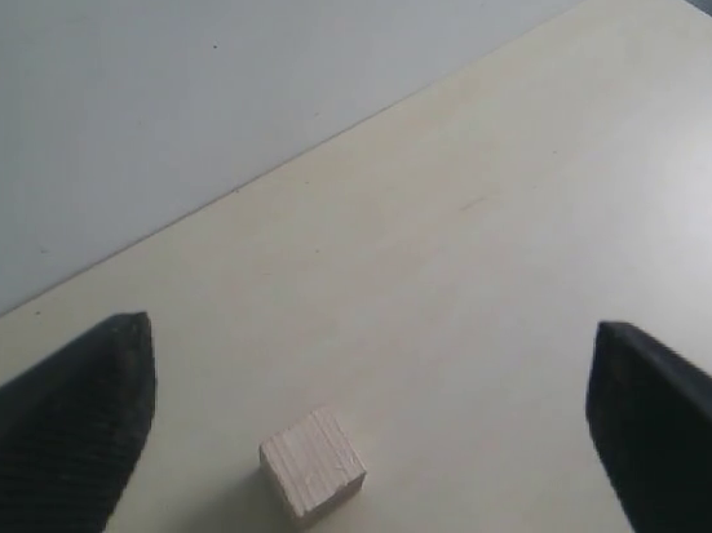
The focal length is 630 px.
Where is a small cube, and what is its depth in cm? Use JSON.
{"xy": [313, 463], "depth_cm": 38.8}
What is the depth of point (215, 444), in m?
0.44
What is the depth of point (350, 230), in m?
0.55
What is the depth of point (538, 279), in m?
0.54
